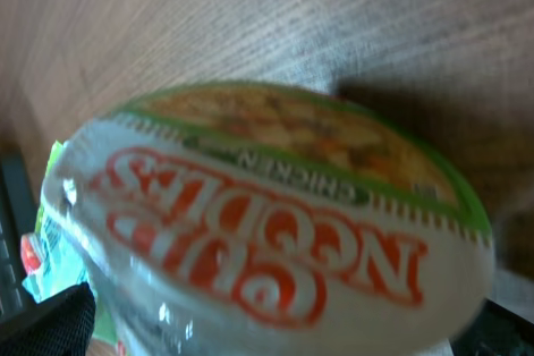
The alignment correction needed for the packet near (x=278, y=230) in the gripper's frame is 0.002 meters right and 0.031 meters up.
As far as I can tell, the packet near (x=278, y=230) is 0.070 meters from the camera.
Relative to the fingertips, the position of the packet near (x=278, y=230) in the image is higher.
